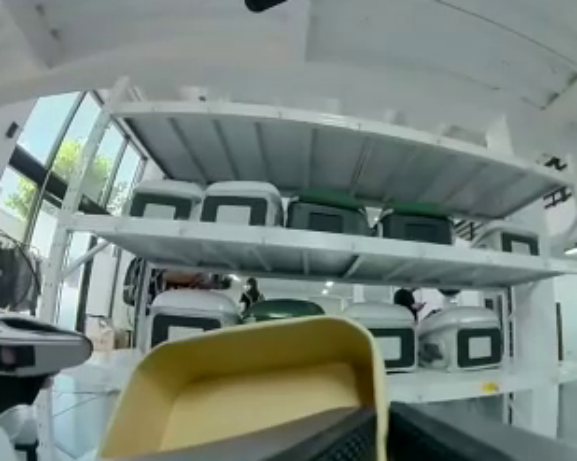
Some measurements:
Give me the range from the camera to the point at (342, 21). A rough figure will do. 59 inches
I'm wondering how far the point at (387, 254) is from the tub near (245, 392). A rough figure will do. 27 inches
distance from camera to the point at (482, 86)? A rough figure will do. 64 inches
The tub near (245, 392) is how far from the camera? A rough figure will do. 6 inches
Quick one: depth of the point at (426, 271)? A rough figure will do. 41 inches
